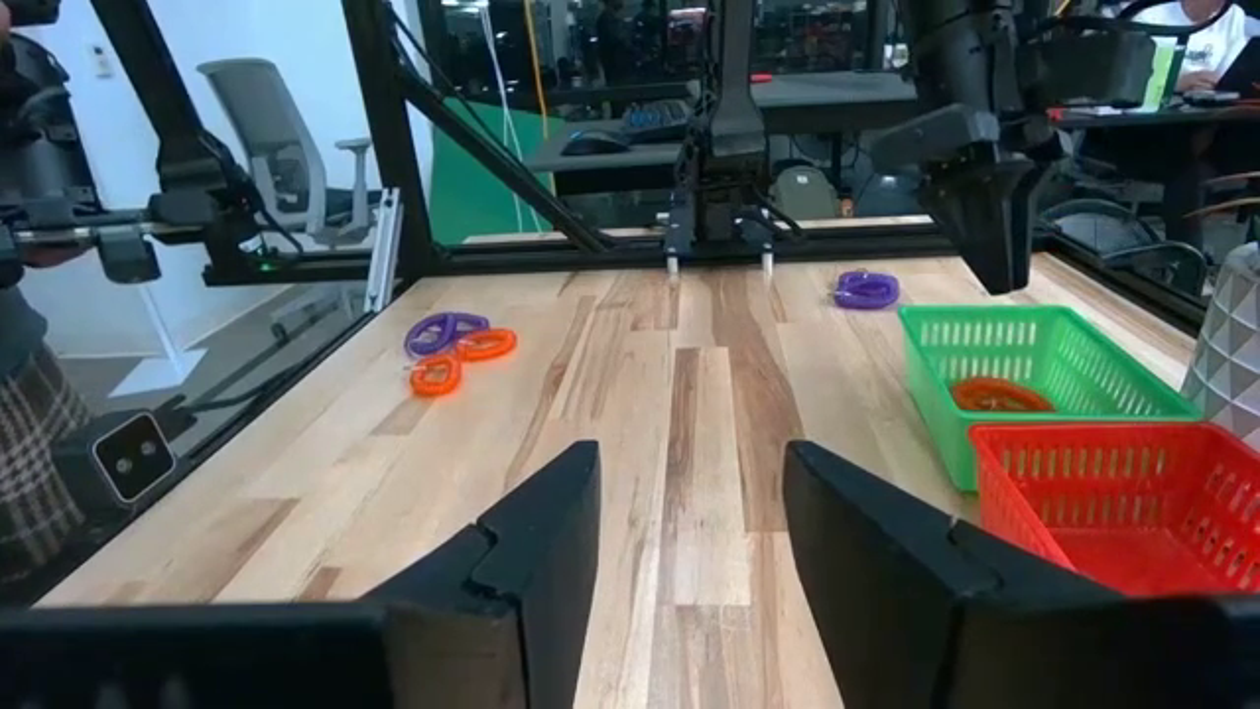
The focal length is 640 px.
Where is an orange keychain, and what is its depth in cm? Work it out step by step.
Position in the image: (483, 345)
Endpoints: (455, 350), (517, 339)
Size in pixels = sqrt((517 - 455)^2 + (350 - 339)^2) = 63 px
Physical size ≈ 5.5 cm
Depth = focal length * physical size / size in pixels = 640 * 5.5 / 63 = 55.9 cm
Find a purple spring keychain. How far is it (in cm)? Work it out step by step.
Position in the image: (869, 292)
Endpoints: (837, 289), (898, 289)
Size in pixels = 898 - 837 = 61 px
Physical size ≈ 5.7 cm
Depth = focal length * physical size / size in pixels = 640 * 5.7 / 61 = 59.8 cm
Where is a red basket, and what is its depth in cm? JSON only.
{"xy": [1127, 499], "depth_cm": 31.1}
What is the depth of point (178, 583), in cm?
33.3
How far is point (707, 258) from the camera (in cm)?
73.8
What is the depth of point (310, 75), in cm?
292.9
